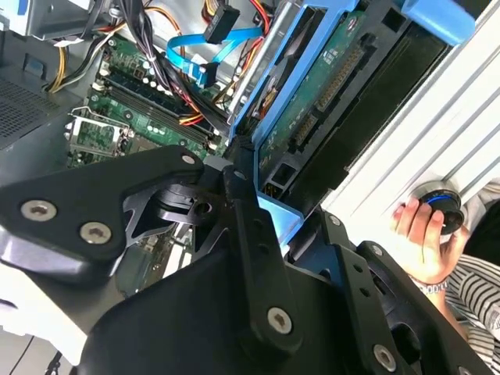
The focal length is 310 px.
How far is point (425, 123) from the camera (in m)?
0.402
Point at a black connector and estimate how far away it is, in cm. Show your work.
Pixel: (226, 16)
Opposite edges: (211, 20), (230, 30)
Apparent size = √((230 − 211)² + (30 − 20)²) = 21 px
Actual size ≈ 1.3 cm
Distance = focal length × actual size / apparent size = 310 × 1.3 / 21 = 19.2 cm
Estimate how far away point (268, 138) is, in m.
0.148
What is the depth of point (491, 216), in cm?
69.4
